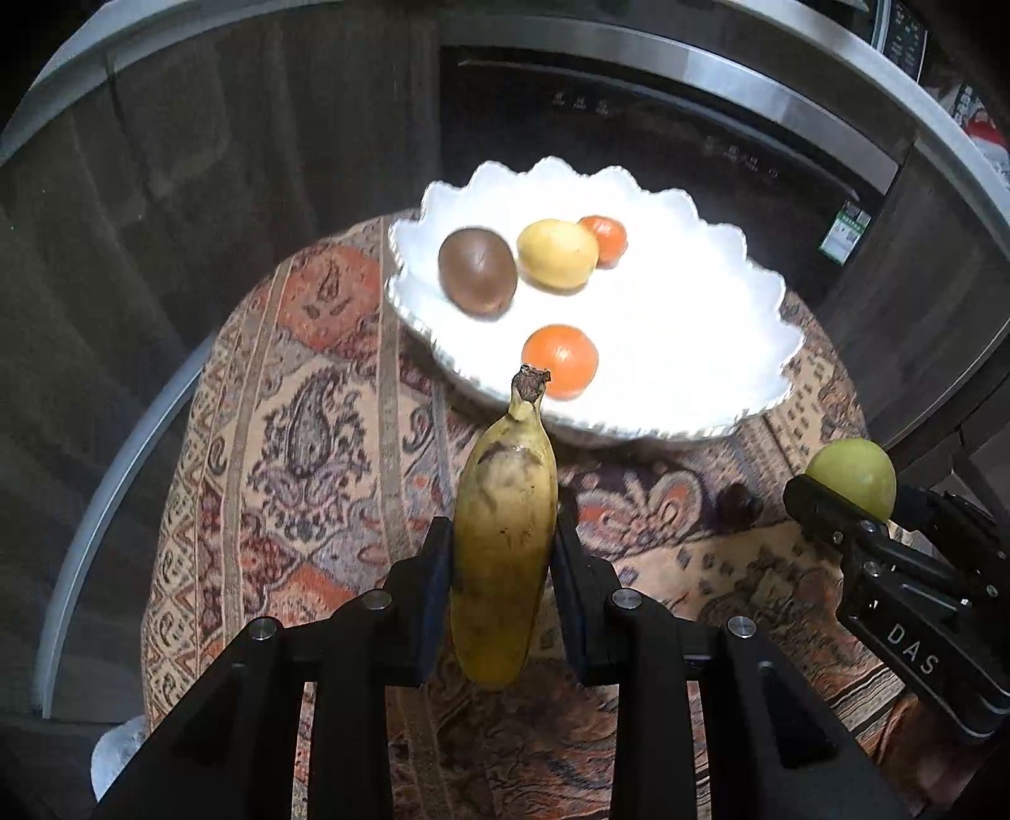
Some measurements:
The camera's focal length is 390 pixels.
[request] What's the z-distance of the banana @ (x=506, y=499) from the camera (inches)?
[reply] 4.0 in, roughly.
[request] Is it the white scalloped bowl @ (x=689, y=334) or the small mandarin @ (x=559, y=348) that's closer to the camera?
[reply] The small mandarin is closer.
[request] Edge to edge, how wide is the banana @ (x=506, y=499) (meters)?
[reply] It's about 0.028 m across.
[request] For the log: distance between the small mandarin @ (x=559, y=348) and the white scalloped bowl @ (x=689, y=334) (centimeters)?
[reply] They're about 13.3 cm apart.
